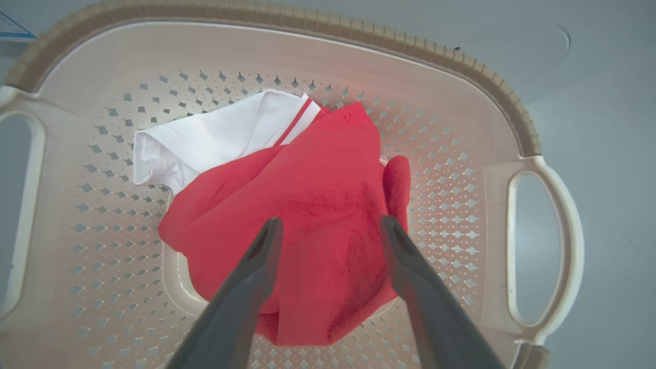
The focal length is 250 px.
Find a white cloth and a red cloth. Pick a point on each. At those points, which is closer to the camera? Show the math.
White cloth: at (185, 146), depth ≈ 16.8 cm
Red cloth: at (318, 182), depth ≈ 12.1 cm
Depths: 12.1 < 16.8
Closer: red cloth
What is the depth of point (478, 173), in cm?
15.0
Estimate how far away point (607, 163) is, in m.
0.344
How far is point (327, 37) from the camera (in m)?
0.128
